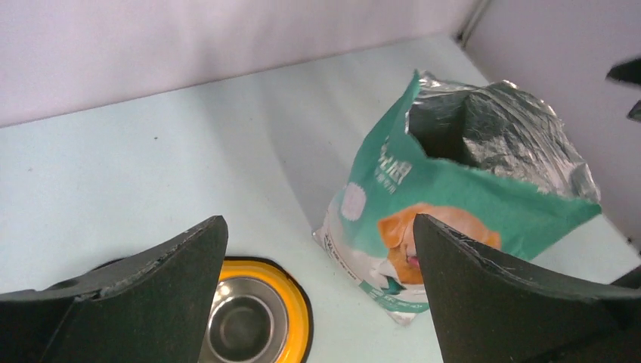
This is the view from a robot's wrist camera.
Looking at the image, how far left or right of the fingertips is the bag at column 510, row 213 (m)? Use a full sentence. For the fingers to line up with the bag at column 510, row 213, the hand should shift 0.155 m to the right.
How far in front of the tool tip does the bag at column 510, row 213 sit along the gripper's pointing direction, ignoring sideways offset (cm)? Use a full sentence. The gripper's remaining advance to be level with the bag at column 510, row 213 is 6.9 cm.
